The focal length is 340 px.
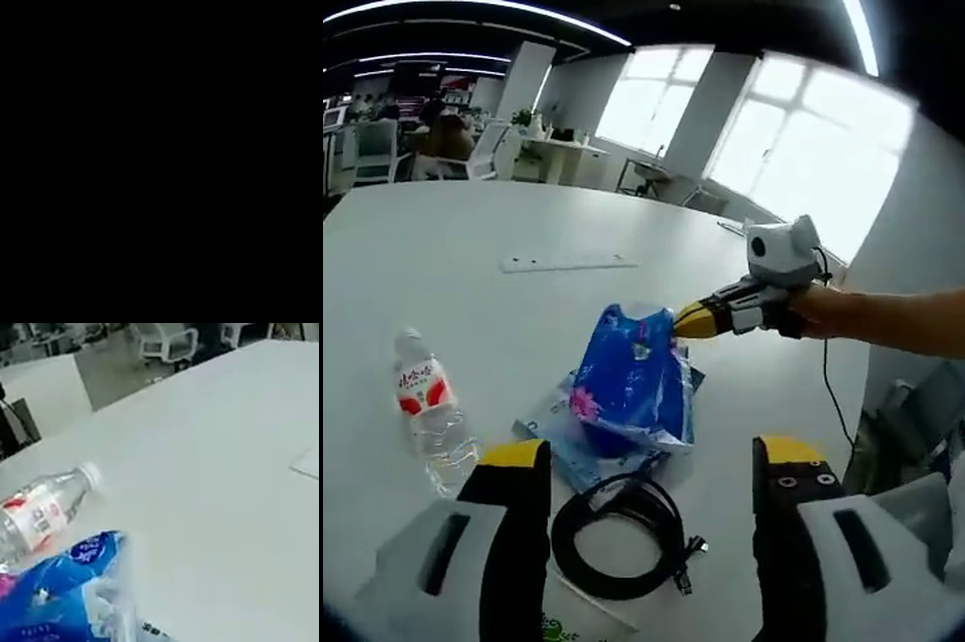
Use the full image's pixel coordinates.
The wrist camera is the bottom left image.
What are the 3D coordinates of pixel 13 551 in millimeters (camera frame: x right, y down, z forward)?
(-139, 65, 298)

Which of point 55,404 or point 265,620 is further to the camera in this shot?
point 55,404

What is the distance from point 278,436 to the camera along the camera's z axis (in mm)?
410

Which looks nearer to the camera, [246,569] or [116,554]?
[116,554]

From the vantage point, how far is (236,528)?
0.941ft

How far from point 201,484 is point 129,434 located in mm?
211

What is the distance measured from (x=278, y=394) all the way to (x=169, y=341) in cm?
264.2

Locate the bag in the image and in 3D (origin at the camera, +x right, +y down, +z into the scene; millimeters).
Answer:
(12, 636), at (-62, 66, 125)

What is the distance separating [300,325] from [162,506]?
3.527 m

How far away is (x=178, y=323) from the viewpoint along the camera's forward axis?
3.165m

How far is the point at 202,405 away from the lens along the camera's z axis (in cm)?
56.5

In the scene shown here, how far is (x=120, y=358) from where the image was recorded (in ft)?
14.839

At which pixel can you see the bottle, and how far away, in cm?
[28, 519], 30.2 cm

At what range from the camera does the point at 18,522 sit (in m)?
0.296

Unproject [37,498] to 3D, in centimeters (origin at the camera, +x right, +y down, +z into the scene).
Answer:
(-11.7, 1.5, 31.3)

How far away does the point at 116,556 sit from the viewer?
155 millimetres

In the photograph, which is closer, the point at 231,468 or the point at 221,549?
the point at 221,549

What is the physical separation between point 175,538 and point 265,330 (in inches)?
113.24

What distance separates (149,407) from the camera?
623 millimetres
